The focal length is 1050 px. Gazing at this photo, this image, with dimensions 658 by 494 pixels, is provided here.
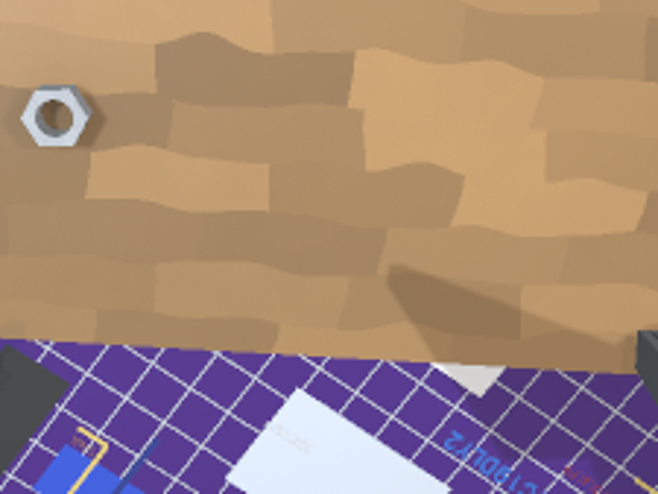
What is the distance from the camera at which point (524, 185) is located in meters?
0.31

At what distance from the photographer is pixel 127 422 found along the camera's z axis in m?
0.33

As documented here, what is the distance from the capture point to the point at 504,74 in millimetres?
300

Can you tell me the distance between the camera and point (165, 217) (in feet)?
1.01

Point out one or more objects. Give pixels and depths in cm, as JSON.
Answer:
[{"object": "nut", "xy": [42, 127], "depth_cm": 29.1}]

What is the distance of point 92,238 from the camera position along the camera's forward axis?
12.13 inches
